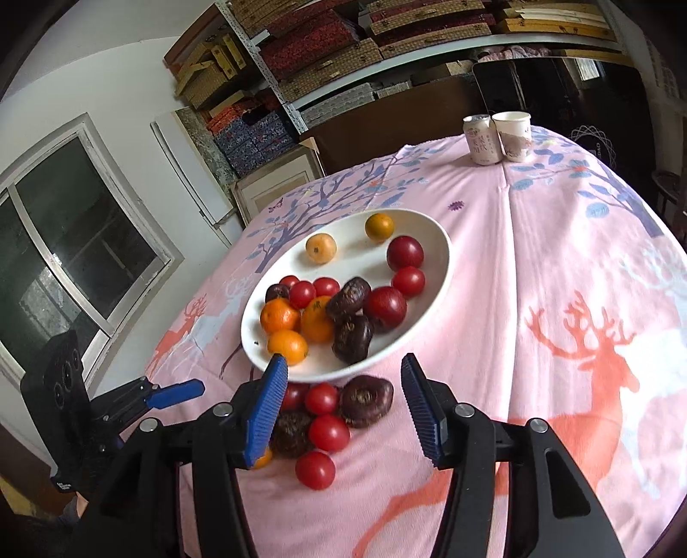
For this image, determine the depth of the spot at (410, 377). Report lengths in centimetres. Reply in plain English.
The spot at (410, 377) has a depth from the camera of 10.2 cm.
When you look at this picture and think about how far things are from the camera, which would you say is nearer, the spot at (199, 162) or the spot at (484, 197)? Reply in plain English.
Of the spot at (199, 162) and the spot at (484, 197), the shallower in depth is the spot at (484, 197).
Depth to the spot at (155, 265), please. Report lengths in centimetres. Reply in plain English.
The spot at (155, 265) is at a depth of 122.2 cm.
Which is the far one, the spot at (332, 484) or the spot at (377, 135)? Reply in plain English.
Of the spot at (332, 484) and the spot at (377, 135), the more distant from the viewpoint is the spot at (377, 135).
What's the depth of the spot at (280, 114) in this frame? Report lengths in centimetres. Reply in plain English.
The spot at (280, 114) sits 122.0 cm from the camera.
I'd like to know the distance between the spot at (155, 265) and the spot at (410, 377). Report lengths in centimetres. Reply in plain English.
As the crow flies, the spot at (155, 265) to the spot at (410, 377) is 158.9 cm.
